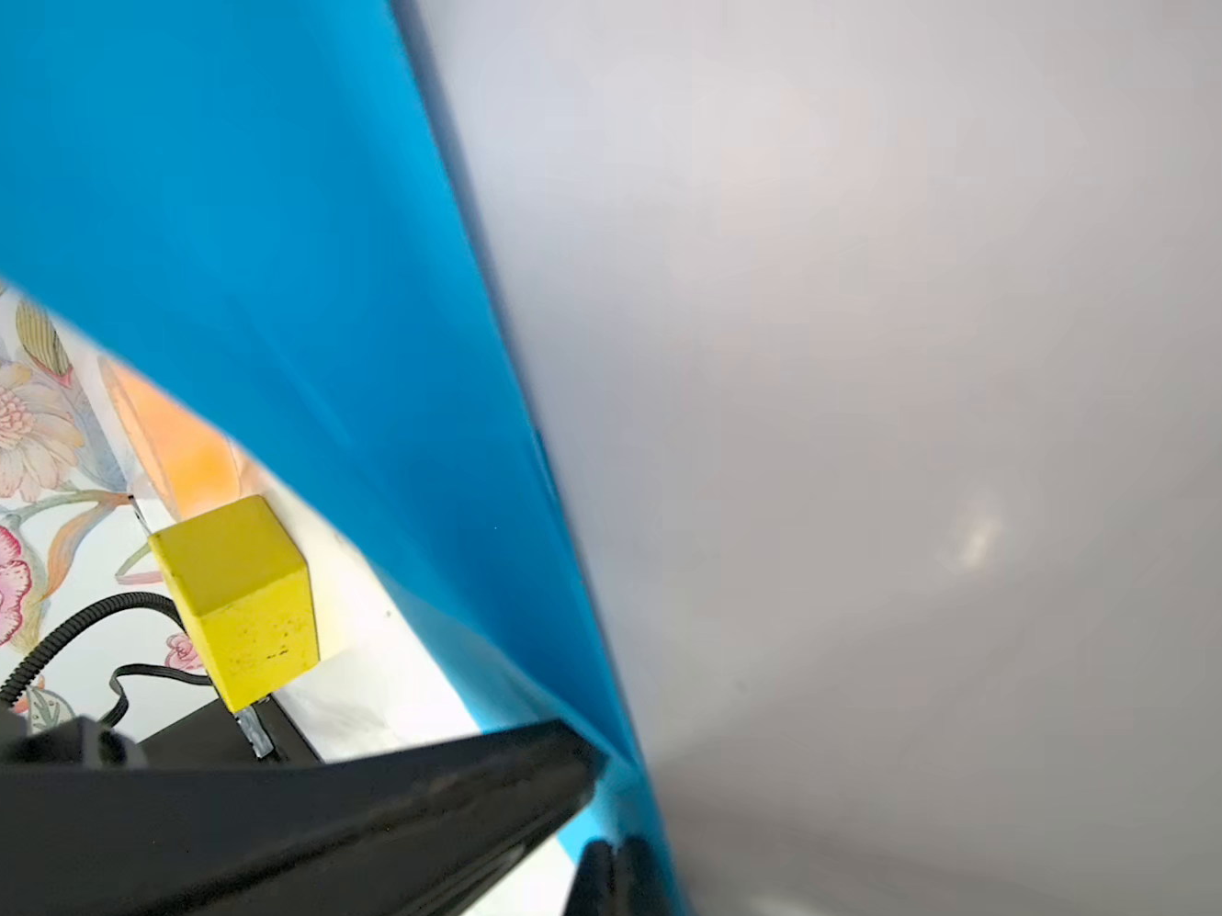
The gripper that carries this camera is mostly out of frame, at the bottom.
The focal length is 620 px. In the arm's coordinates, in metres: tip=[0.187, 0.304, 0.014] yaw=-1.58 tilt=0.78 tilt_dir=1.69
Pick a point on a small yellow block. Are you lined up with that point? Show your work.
Small yellow block: pixel (231, 560)
Where the gripper would land if lowered straight down: (629, 847)
Offset right in the picture ~ -0.131 m
Offset up in the picture ~ -0.004 m
Picture right, in the arm's axes = (cos(yaw), sin(yaw)) = (cos(-1.58), sin(-1.58)) = (-0.009, -1.000)
Picture up, in the arm's axes = (-sin(yaw), cos(yaw)) = (1.000, -0.009)
Move = offset right * picture right + offset up * picture up = -0.131 * (-0.009, -1.000) + (-0.004) * (1.000, -0.009) = (-0.003, 0.131) m
Target = tip + move = (0.187, 0.304) + (-0.003, 0.131) = (0.184, 0.435) m
Distance to move = sqrt((-0.003)**2 + 0.131**2) = 0.131 m
Lined up (within 0.02 m)? 0.131 >= 0.02, so no
